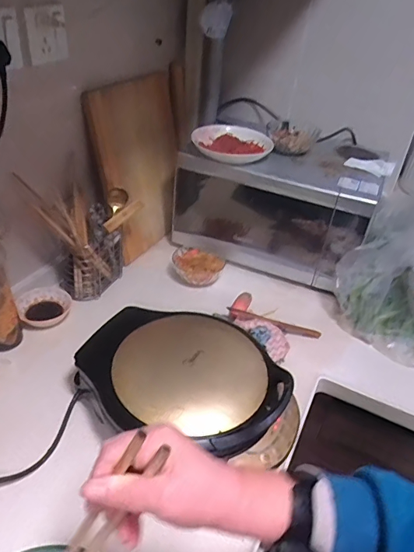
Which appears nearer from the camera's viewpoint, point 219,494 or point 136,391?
point 219,494

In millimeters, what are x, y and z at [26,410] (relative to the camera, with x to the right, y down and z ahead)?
(-301, 225, 730)

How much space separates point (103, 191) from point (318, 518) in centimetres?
79.1

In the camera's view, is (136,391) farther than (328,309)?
No

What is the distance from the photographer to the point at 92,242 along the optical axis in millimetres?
987

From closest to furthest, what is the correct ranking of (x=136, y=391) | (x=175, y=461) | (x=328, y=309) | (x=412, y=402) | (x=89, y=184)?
(x=175, y=461) → (x=136, y=391) → (x=412, y=402) → (x=89, y=184) → (x=328, y=309)

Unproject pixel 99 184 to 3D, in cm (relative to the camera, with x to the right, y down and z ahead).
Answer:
(-23.2, -19.7, 94.0)

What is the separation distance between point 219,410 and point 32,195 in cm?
51.4

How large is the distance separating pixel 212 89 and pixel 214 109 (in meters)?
0.048

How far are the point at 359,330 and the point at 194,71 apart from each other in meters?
0.732

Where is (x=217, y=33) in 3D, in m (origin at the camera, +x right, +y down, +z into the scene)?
(0.024, -0.560, 1.007)

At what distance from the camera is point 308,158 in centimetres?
97.5

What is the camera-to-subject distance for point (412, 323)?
920 millimetres

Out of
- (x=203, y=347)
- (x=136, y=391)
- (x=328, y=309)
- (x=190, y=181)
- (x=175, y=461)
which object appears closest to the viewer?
(x=175, y=461)

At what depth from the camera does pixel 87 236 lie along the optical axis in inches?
37.16

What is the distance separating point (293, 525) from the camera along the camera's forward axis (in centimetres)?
31.0

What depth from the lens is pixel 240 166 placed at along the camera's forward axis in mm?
961

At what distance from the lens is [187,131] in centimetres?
115.2

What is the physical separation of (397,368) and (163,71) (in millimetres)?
862

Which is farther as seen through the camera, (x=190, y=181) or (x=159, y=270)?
(x=190, y=181)

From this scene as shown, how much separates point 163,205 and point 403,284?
0.608 meters

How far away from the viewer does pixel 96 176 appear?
0.934 metres

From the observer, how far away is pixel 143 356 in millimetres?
672
